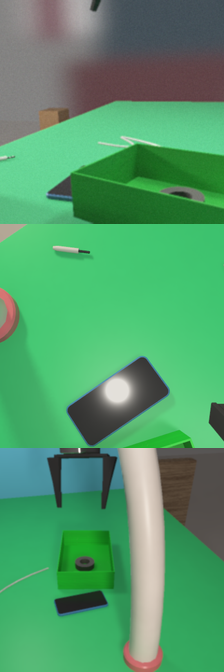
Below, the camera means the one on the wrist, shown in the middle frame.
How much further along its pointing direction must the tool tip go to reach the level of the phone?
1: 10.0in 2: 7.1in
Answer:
1
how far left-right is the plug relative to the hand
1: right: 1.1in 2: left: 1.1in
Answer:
2
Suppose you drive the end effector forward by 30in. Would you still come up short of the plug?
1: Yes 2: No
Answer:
2
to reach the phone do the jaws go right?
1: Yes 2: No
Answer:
1
